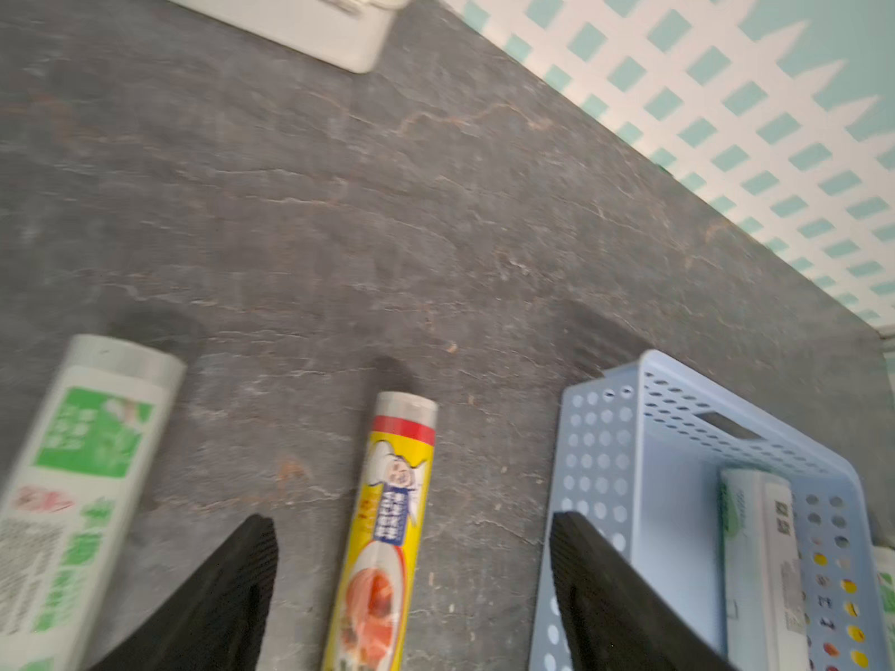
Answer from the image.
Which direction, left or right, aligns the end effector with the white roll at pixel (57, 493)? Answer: Left.
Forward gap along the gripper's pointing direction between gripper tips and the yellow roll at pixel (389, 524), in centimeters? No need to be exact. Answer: 8 centimeters.
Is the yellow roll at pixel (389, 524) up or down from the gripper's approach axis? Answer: Down.
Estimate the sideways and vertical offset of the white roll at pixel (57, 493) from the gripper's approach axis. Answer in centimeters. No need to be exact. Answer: Left by 14 centimeters; down by 4 centimeters.
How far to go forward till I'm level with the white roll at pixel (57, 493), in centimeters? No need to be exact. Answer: 4 centimeters.
